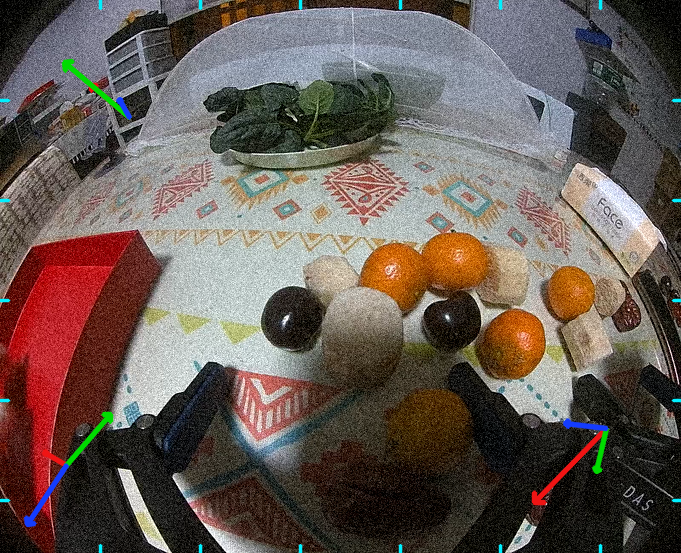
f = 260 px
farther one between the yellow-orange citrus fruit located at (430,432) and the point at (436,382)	The point at (436,382).
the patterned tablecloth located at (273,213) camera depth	18.4 cm.
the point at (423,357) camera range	11.9 cm.
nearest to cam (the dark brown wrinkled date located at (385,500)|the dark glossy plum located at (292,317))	The dark brown wrinkled date.
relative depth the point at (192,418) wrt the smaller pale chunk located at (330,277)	-5.0 cm.
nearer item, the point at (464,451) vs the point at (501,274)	The point at (464,451).
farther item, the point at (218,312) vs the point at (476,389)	The point at (218,312).
